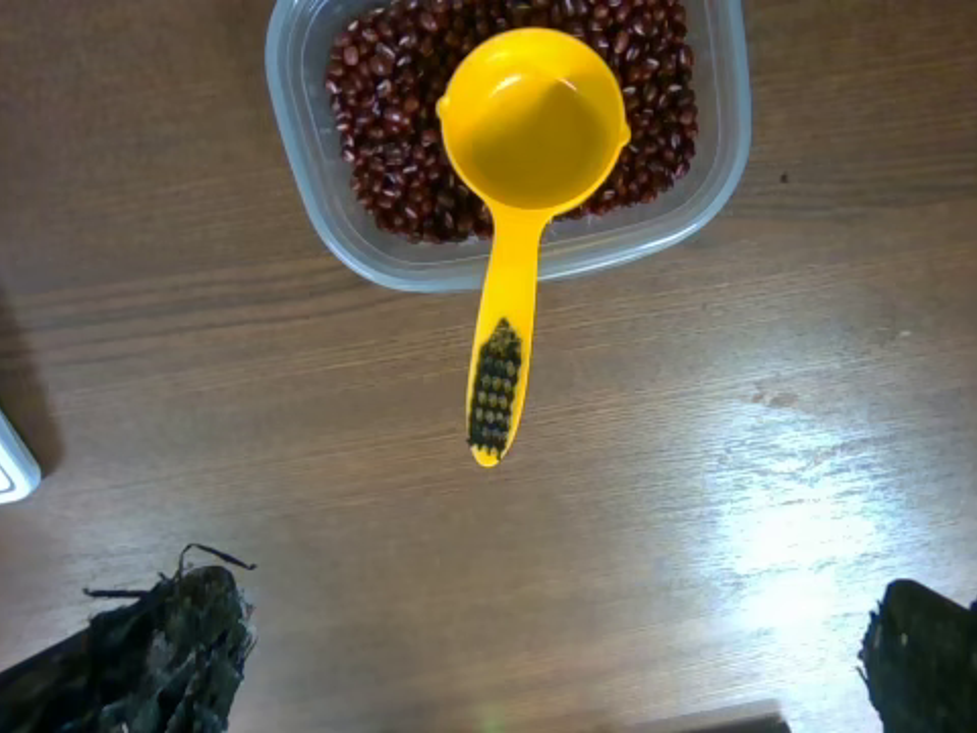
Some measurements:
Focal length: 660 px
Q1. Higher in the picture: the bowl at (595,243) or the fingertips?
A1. The bowl at (595,243).

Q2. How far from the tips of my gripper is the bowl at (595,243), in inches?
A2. 7.0 inches.

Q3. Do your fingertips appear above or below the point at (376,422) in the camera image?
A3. Below.

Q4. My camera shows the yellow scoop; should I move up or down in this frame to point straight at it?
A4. Up.

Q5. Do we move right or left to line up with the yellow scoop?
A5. Left.

